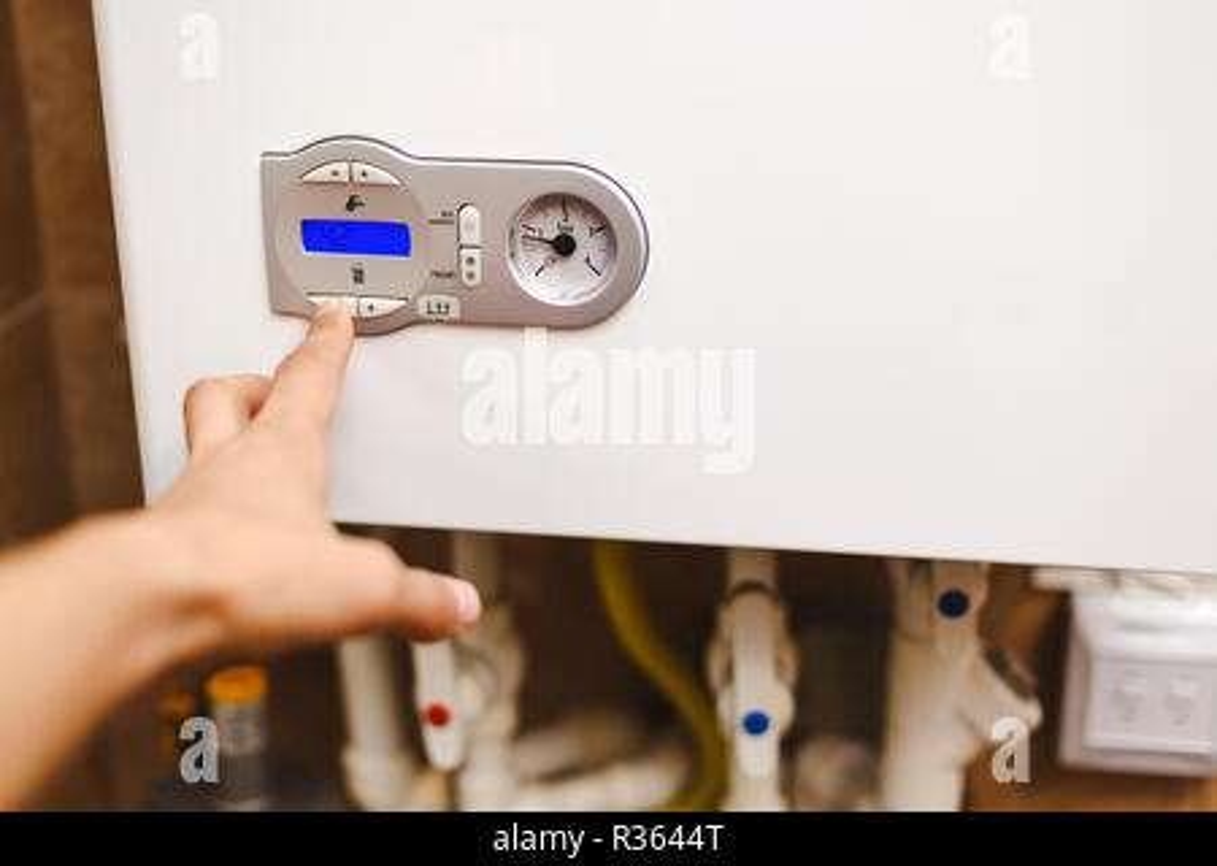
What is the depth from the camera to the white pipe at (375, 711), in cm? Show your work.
Opposite edges: (352, 637), (387, 810)
Actual size parallel to the image plane ≈ 11.6 cm
Size in pixels = √((387 - 352)² + (810 - 637)²) = 177 px
Focal length ≈ 1210 px
Depth = focal length × actual size / size in pixels = 1210 × 11.6 / 177 = 79.3 cm
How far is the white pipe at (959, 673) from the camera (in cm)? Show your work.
Opposite edges: (970, 562), (956, 811)
Actual size parallel to the image plane ≈ 14.9 cm
Size in pixels = √((970 - 956)² + (811 - 562)²) = 249 px
Depth = focal length × actual size / size in pixels = 1210 × 14.9 / 249 = 72.4 cm
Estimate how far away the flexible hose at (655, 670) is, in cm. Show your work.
Opposite edges: (619, 542), (701, 811)
Actual size parallel to the image plane ≈ 18.2 cm
Size in pixels = √((701 - 619)² + (811 - 542)²) = 281 px
Depth = focal length × actual size / size in pixels = 1210 × 18.2 / 281 = 78.4 cm
